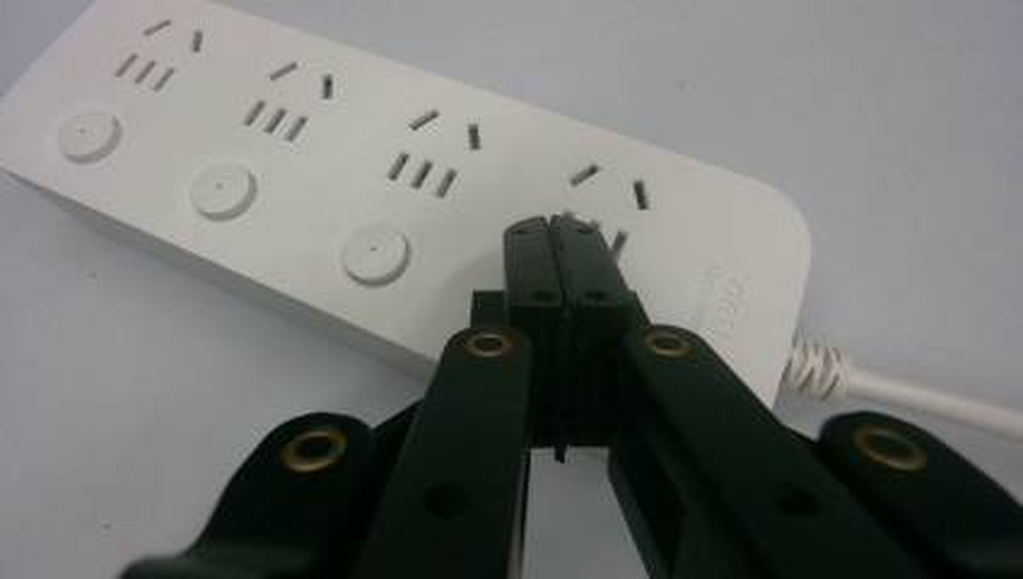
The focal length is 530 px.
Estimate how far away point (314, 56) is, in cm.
13.8
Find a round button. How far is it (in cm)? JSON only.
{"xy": [375, 256], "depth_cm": 11.5}
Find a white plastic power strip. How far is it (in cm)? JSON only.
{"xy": [324, 174], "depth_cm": 12.5}
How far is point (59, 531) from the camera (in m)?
0.128
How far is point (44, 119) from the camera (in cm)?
13.4
